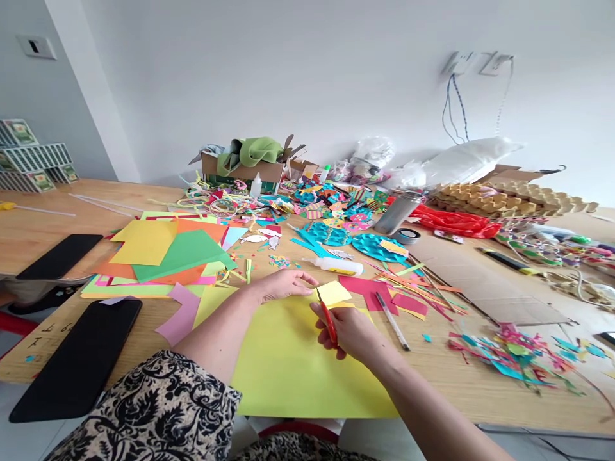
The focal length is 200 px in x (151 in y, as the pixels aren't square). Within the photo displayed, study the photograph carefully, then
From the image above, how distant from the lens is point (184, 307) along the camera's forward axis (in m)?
0.312

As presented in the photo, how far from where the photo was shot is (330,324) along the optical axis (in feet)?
0.967

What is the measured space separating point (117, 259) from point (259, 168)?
0.592m

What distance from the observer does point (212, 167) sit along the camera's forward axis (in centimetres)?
67.8

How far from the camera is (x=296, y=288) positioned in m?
0.356

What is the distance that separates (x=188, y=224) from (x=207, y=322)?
1.216 feet

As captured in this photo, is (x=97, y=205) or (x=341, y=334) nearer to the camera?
(x=341, y=334)

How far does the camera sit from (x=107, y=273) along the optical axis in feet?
1.039

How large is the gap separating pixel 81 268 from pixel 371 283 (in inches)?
24.65

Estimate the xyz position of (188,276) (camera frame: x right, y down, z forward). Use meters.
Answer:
(-0.239, 0.126, 0.364)

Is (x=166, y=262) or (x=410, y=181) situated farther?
(x=410, y=181)

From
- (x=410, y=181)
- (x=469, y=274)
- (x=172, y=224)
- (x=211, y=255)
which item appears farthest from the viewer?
(x=410, y=181)

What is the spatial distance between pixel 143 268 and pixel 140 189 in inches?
22.95

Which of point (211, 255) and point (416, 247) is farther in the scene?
point (416, 247)

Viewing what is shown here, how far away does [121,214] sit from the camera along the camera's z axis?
0.491 metres

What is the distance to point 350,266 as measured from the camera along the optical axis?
0.502 metres

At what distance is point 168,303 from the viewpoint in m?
0.310

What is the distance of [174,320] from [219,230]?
30.8 centimetres

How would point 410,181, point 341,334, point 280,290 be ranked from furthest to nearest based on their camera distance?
point 410,181
point 280,290
point 341,334

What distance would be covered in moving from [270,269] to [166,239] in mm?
273

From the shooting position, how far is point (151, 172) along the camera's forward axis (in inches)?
45.45

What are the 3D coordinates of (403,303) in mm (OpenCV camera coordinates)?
(189, 200, 480)

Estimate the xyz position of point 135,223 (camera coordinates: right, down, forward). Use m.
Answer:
(-0.467, -0.025, 0.455)
